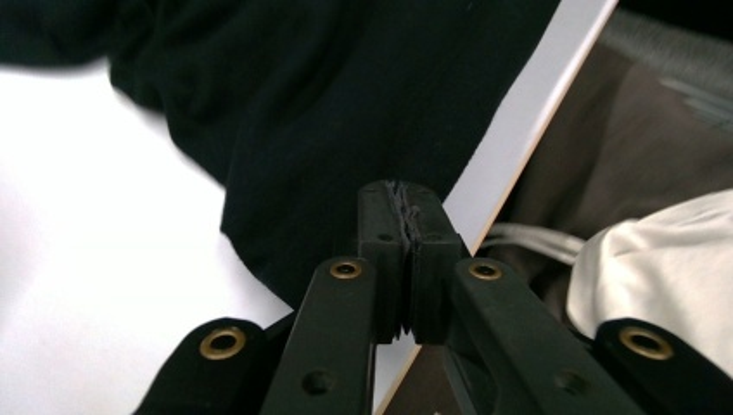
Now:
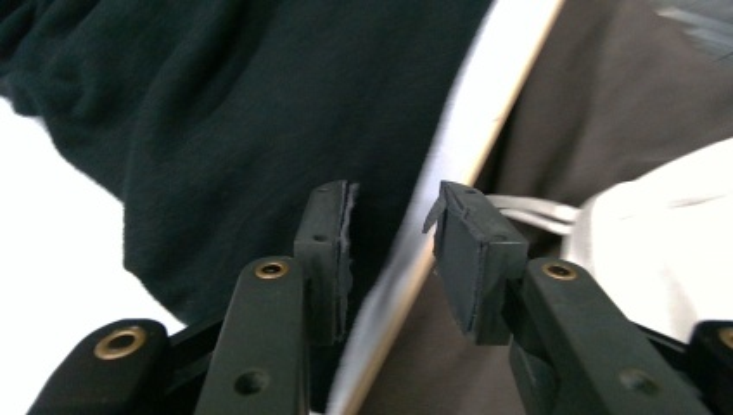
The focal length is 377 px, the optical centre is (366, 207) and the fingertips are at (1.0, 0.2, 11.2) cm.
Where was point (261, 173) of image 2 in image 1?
[333, 169]
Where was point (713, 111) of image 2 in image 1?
[704, 168]
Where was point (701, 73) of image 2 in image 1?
[695, 135]
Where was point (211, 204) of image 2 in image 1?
[291, 189]
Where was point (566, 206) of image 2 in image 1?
[575, 238]
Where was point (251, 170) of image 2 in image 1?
[325, 165]
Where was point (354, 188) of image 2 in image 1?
[403, 189]
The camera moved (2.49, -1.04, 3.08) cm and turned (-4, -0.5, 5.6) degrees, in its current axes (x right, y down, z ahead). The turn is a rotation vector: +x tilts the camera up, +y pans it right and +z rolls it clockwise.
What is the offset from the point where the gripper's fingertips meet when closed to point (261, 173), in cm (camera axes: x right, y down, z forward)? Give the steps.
Match in image 1: (333, 169)
Lens distortion: small
Without the rotation = (333, 169) rotated by (4, 0.5, -5.6) degrees = (331, 146)
Shift in x = 331 − 261 = 70 px
Pixels from centre = 331 − 366 = -35 px
Depth = (focal length × move right − pixels from centre × move ahead) / shift = (377 × 2.49 − (-35) × 3.08) / 70 = (938.73 − (-107.8)) / 70 = 1046.53 / 70 = 15.0 cm
Right of the camera = (x − centre x) × depth / focal length = (261 − 366) × 15.0 / 377 = -4.2 cm
Down from the camera = (y − centre y) × depth / focal length = (173 − 207) × 15.0 / 377 = -1.4 cm
From the fingertips = (right, down, depth) − fingertips = (-4.2, -1.4, 15.0) − (1.0, 0.2, 11.2) = (-5.2, -1.6, 3.8) cm
Between the fingers? no
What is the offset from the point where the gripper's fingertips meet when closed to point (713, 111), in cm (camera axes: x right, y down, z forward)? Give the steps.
Match in image 1: (704, 168)
Lens distortion: small
Without the rotation = (704, 168) rotated by (4, 0.5, -5.6) degrees = (708, 107)
Shift in x = 708 − 713 = -5 px, too small to triangulate
Depth ≈ 22.8 cm
Right of the camera ≈ 21.2 cm
Down from the camera ≈ -5.9 cm
From the fingertips = (right, down, depth) − fingertips = (21.2, -5.9, 22.8) − (1.0, 0.2, 11.2) = (20.2, -6.1, 11.6) cm
Between the fingers? no
